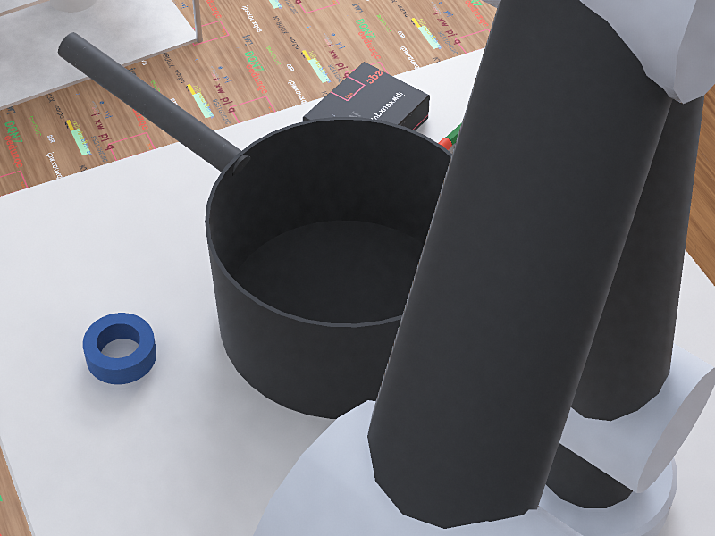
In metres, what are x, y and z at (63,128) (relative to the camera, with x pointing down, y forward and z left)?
(-0.221, 2.192, 0.466)

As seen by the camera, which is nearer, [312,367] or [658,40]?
[658,40]

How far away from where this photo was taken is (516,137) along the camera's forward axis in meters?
0.485

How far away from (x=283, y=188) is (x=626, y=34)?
2.061ft

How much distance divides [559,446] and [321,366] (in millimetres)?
175

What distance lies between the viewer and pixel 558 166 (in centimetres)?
48.1

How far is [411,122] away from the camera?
118.6cm

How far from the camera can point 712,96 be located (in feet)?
4.791

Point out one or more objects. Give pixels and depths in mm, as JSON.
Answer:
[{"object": "pot", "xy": [303, 240], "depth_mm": 1115}]

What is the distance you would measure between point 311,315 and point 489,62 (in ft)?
1.911

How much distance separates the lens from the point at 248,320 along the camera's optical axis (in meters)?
0.959

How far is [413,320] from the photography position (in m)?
0.512

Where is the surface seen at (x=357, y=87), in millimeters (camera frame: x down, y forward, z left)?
(-155, 1193, 0)

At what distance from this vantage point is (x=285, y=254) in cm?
110.5

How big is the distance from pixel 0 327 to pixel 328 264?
0.257 m

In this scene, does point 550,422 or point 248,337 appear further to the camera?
point 248,337

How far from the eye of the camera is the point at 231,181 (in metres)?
1.025

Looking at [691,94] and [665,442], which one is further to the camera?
[665,442]
